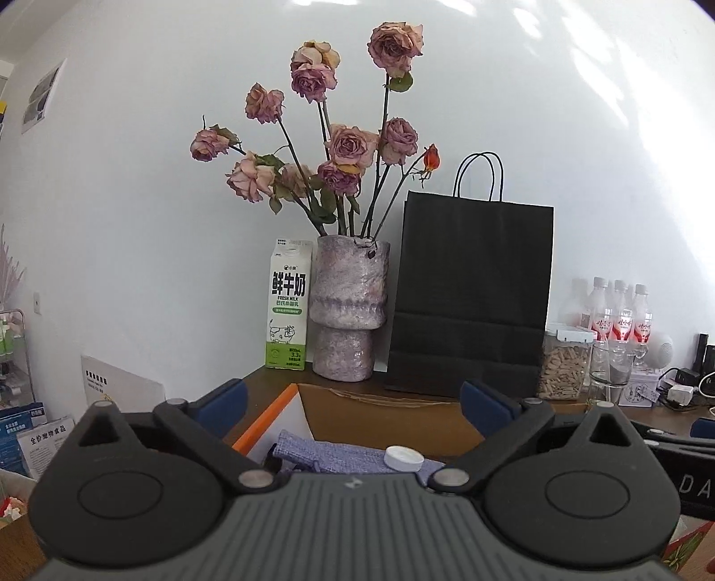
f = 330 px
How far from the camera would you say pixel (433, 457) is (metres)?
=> Roughly 0.312 metres
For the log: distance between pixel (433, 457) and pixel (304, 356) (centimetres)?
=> Roughly 32.7 centimetres
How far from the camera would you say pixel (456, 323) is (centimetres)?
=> Roughly 50.8 centimetres
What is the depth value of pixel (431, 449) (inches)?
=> Roughly 12.4 inches
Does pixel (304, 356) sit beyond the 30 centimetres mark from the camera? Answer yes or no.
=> Yes
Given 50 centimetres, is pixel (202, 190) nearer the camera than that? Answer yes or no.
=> No
